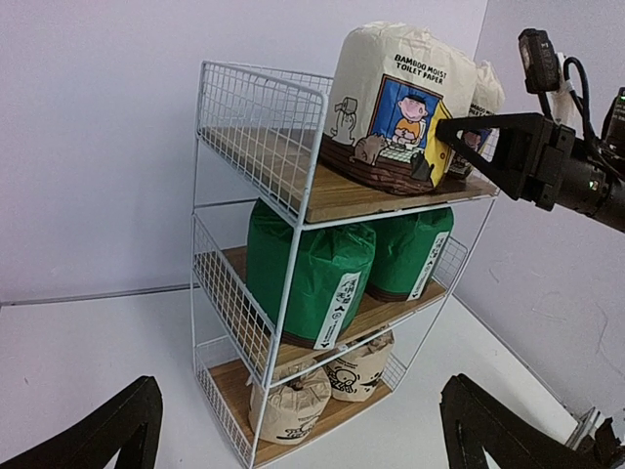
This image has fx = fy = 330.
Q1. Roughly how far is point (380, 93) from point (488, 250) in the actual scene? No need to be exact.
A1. around 75 cm

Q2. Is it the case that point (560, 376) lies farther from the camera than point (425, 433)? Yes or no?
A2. yes

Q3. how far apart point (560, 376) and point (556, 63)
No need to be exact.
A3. around 77 cm

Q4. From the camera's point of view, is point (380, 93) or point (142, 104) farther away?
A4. point (142, 104)

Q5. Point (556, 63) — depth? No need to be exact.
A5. around 19 cm

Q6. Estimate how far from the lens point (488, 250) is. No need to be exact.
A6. around 80 cm

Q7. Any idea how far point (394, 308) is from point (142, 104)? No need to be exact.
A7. around 50 cm

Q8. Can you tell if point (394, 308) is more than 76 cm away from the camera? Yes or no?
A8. no

